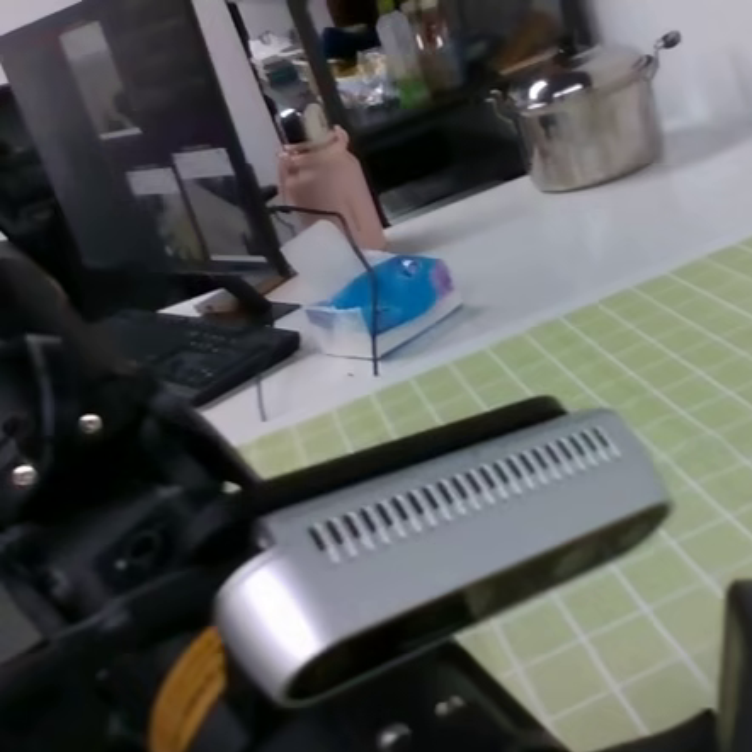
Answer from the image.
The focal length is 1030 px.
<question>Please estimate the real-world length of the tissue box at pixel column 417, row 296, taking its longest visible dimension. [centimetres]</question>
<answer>16.7</answer>
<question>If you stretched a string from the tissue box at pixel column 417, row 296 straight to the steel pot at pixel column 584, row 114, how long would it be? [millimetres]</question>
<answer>454</answer>
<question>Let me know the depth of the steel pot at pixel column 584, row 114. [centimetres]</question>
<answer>141.7</answer>
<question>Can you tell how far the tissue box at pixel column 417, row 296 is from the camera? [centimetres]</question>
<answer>112.6</answer>
